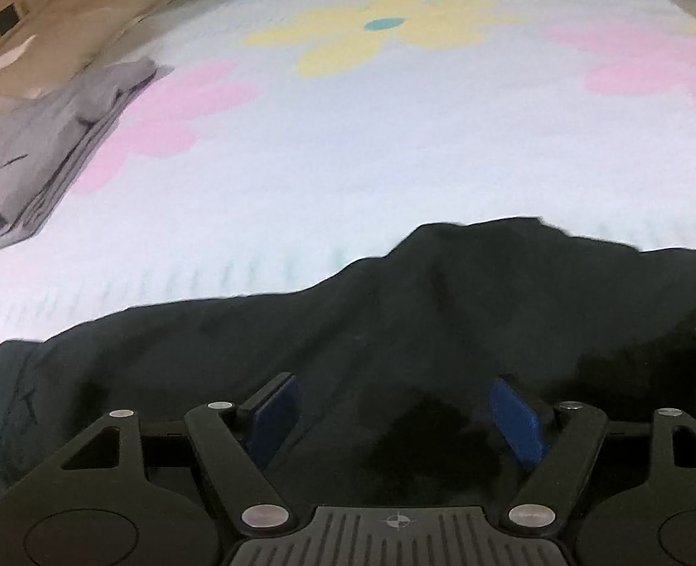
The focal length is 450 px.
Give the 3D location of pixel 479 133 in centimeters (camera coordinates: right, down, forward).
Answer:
(10.1, -11.7, 33.0)

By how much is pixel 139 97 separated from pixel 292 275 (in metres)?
0.402

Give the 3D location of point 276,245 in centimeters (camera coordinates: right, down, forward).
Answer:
(-4.7, -2.4, 29.2)

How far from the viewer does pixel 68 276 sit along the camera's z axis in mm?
316

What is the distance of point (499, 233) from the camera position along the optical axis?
235 mm

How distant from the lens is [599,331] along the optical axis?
191 millimetres

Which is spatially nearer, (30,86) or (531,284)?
(531,284)

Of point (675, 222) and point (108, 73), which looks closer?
point (675, 222)

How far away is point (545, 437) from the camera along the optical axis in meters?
0.091

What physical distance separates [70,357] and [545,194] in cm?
31.4

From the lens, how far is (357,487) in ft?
0.564

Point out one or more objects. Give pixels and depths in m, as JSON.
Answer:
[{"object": "dark pants", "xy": [463, 311], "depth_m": 0.209}, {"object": "flowered bedspread", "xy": [402, 146], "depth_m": 0.335}]

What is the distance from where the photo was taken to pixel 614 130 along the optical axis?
30.9 cm

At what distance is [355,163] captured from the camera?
331 mm

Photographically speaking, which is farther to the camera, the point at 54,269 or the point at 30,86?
the point at 30,86

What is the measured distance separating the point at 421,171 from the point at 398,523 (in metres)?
0.280

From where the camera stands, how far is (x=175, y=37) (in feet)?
2.090

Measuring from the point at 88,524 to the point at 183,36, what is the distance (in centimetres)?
75.6
